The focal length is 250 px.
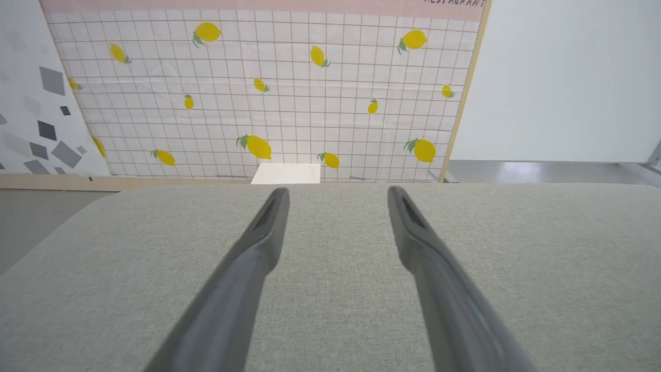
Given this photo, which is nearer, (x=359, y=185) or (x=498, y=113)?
(x=359, y=185)

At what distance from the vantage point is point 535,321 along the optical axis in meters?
0.20

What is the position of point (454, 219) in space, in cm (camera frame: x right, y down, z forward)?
(16.2, 5.6, 32.0)

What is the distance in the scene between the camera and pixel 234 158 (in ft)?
2.96

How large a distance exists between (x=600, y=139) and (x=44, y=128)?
2.24 m

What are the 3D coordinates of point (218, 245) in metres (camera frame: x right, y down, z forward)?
(-0.121, 0.077, 0.277)

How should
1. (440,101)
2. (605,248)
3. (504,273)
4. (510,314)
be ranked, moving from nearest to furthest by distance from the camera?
(510,314) < (504,273) < (605,248) < (440,101)

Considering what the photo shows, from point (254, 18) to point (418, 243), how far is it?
31.06 inches

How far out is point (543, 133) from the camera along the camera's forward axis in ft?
3.48

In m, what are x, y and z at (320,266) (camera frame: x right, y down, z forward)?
(-0.007, 0.091, 0.252)

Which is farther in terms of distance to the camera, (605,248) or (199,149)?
(199,149)

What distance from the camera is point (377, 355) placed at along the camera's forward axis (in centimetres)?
18.2

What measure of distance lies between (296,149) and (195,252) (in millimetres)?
642

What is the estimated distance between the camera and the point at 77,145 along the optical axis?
859 millimetres

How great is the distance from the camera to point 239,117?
0.82 metres

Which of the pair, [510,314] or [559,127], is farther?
[559,127]

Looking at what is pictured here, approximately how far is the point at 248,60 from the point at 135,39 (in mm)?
320

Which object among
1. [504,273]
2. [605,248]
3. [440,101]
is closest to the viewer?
[504,273]

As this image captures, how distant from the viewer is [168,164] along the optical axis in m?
0.91

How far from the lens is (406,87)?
2.572 ft

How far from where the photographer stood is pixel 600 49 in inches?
35.09

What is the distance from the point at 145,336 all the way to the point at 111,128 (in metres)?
0.92

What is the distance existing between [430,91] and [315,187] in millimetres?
597
